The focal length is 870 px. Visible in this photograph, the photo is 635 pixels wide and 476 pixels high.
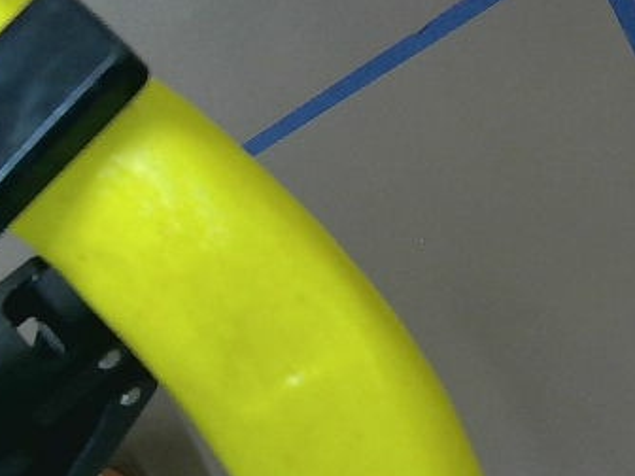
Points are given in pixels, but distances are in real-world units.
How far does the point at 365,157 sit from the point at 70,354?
326mm

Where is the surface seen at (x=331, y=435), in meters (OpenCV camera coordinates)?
(0.002, 0.030, 0.130)

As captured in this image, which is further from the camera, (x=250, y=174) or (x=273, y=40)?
(x=273, y=40)

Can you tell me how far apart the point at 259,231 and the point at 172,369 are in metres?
0.026

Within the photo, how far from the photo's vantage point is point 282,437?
5.19 inches

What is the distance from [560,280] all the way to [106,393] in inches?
12.03

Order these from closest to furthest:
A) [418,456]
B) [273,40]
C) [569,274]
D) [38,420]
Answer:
[418,456] → [38,420] → [569,274] → [273,40]

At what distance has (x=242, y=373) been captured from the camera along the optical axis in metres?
0.132

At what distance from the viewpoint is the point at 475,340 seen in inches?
18.98

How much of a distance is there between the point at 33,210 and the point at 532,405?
38.4 cm

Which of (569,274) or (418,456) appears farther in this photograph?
(569,274)

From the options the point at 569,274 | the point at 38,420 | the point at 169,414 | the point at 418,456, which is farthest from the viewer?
the point at 169,414

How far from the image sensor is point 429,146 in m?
0.459

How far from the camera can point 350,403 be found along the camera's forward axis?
0.129 metres

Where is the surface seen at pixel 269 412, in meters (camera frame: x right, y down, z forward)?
(-0.007, 0.027, 0.132)

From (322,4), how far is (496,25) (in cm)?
10.2

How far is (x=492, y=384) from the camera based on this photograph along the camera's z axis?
0.485 m

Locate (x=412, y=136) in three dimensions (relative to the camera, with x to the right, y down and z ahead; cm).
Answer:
(5.0, -5.3, 46.3)

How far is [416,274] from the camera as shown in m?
0.492

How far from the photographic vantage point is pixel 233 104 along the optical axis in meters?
0.534

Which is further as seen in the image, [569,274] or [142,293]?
[569,274]

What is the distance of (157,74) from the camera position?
0.567 meters

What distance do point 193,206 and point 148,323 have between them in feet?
0.066
